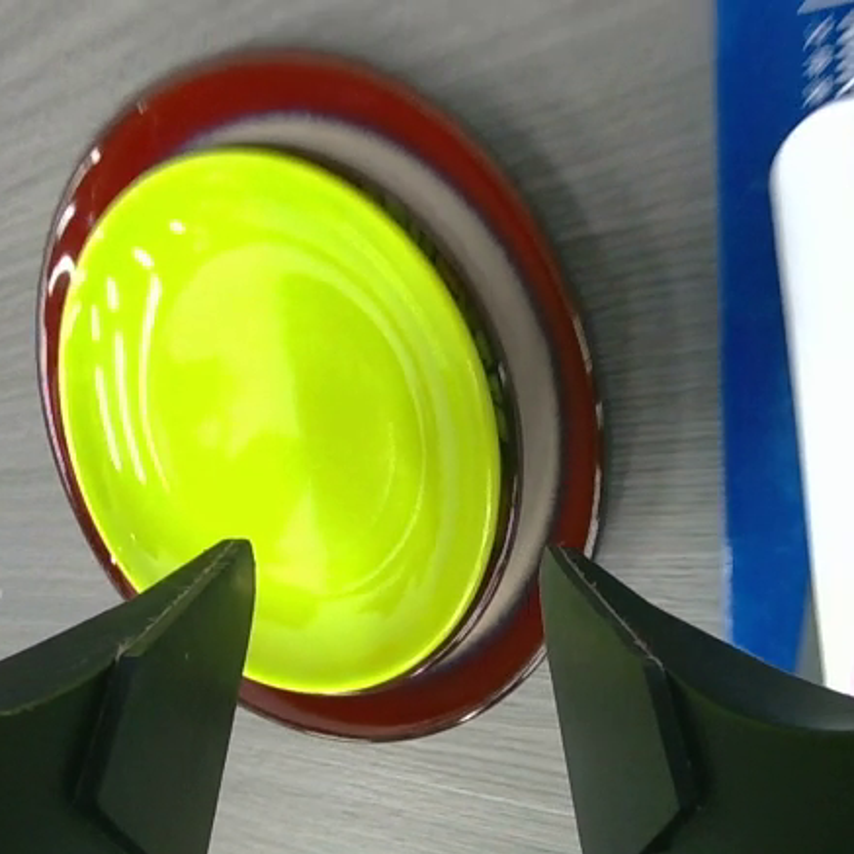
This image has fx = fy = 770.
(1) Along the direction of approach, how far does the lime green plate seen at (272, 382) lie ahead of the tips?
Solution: 7 centimeters
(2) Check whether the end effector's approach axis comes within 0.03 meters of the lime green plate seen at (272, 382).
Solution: no
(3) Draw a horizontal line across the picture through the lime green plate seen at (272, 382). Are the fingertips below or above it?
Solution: below
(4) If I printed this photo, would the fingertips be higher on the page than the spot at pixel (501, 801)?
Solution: yes
